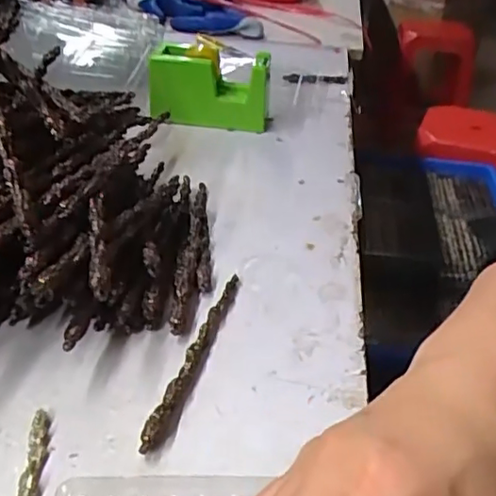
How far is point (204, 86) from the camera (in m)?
0.635
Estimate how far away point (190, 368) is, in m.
0.349
